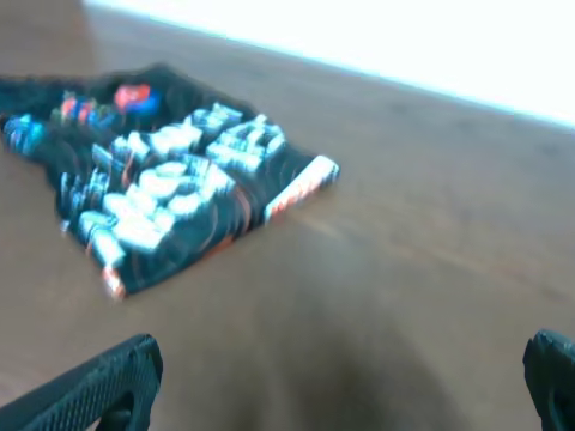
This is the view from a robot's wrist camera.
Getting the TCP in line with the black fabric near (x=7, y=97) takes 28.0 cm to the left and 2.0 cm up.
The black fabric near (x=7, y=97) is at a depth of 32.0 cm.
